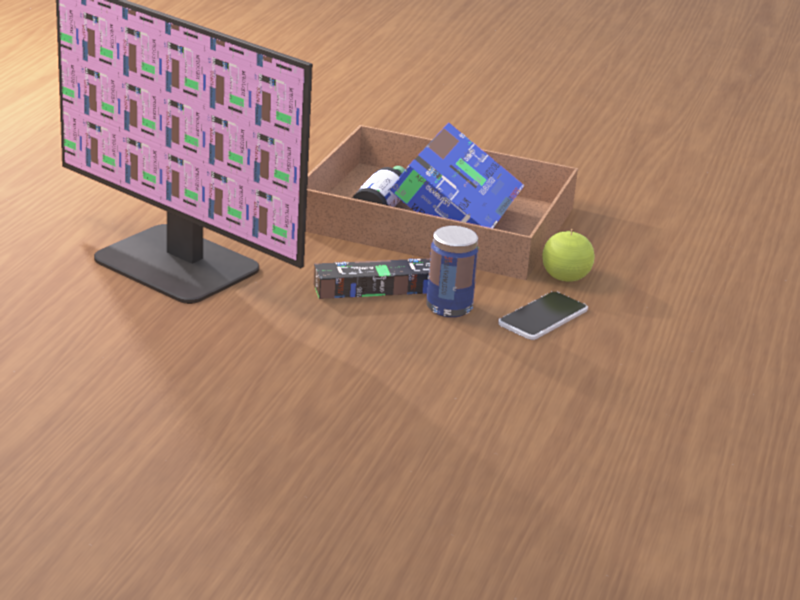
| the jar at pixel (452, 271) distance from viewpoint | 2.3 metres. |
| distance between the monitor at pixel (186, 141) and the jar at pixel (452, 271) | 0.4 metres. |
| the spot at pixel (211, 206) camera distance | 2.4 metres. |
